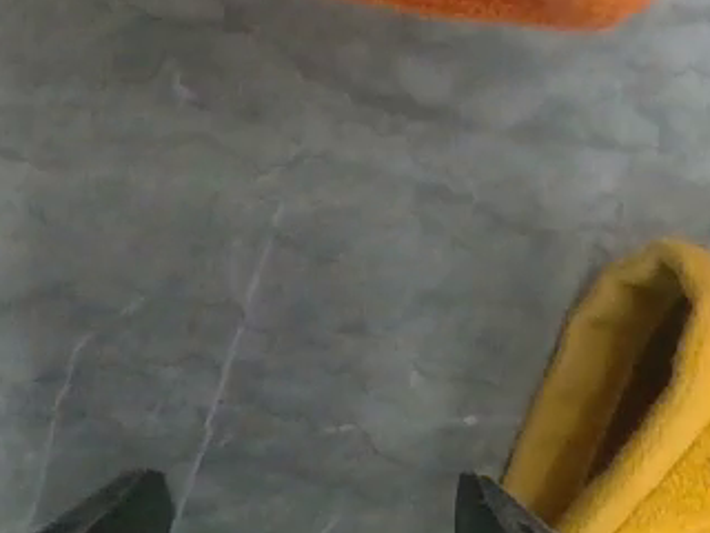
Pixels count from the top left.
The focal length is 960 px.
Estimate the camera's range to the spot at (196, 123). Reply in plain English.
Answer:
That's 0.140 meters.
How far away does the spot at (345, 323) sit from the point where this was shot? Reply in plain English.
Answer:
Around 0.153 meters.
If you stretched a string from the spot at (63, 256) straight to the spot at (262, 451), how long would it be? Reply in plain English.
Answer:
Best guess: 0.044 meters.
Please report the distance between the lens and the spot at (29, 225). Reply in plain English.
Answer:
0.136 meters.
Give me the depth of the spot at (63, 256). Reply in plain English.
Answer:
Estimated at 0.138 meters.
What is the direct line distance between the spot at (196, 123) and the spot at (305, 463)? Reply in plain English.
Answer:
Approximately 0.057 meters.
Tell me the distance from the viewpoint to the spot at (513, 154). Reply in plain English.
Answer:
Close to 0.155 meters.
How far away from the viewer does the spot at (305, 463) sit? Reply in plain English.
Answer:
0.156 meters, roughly.
